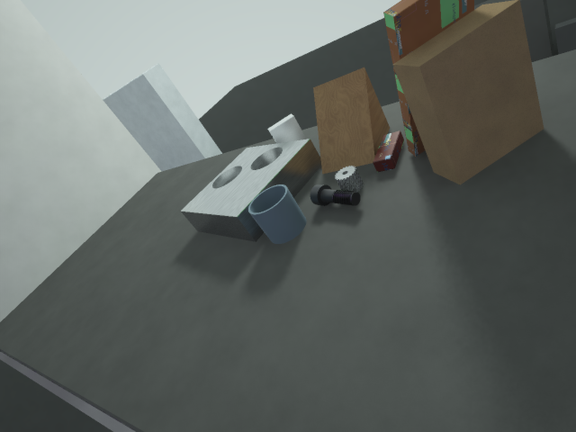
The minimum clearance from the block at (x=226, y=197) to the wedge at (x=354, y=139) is 9 millimetres.
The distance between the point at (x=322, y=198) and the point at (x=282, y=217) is 56 millimetres.
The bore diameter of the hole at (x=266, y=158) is 54 millimetres.
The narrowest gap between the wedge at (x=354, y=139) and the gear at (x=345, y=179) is 34 millimetres.
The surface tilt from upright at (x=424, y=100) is 0°.
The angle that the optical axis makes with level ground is 29°.
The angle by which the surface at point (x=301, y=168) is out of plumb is 0°.
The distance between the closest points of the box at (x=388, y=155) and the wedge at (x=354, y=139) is 8 millimetres.
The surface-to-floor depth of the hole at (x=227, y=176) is 15 millimetres.
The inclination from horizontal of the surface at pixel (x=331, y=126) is 48°.
